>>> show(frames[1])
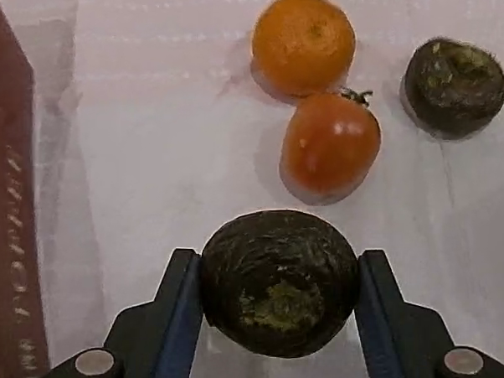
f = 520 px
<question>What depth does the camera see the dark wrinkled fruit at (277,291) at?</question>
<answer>approximately 0.106 metres</answer>
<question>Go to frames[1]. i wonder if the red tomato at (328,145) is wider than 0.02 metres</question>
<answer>yes</answer>
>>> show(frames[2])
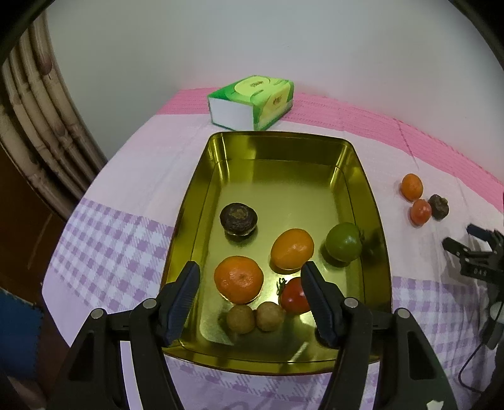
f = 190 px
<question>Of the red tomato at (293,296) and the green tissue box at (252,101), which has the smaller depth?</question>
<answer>the red tomato</answer>
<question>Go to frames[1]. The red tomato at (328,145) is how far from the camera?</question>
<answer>approximately 0.164 metres</answer>
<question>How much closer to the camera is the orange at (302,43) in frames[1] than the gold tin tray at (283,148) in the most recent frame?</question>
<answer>0.054 metres</answer>
